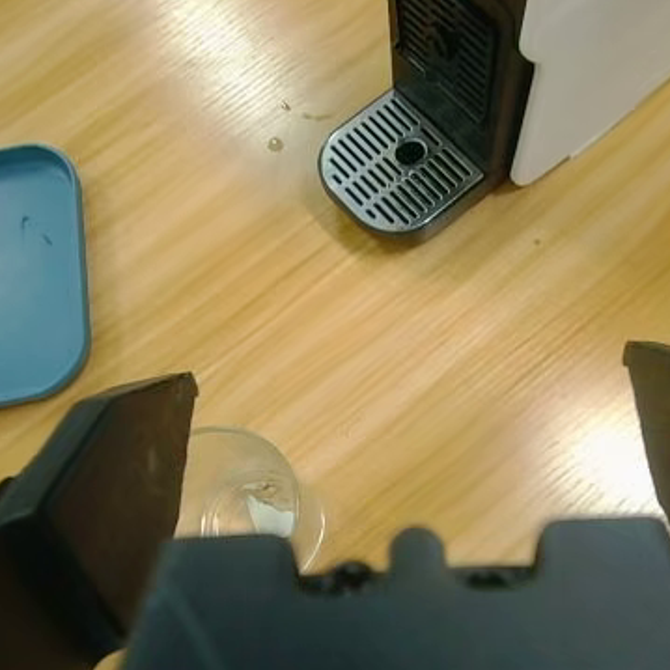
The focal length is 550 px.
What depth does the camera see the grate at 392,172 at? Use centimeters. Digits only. 32.6
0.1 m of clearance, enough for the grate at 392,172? Yes.
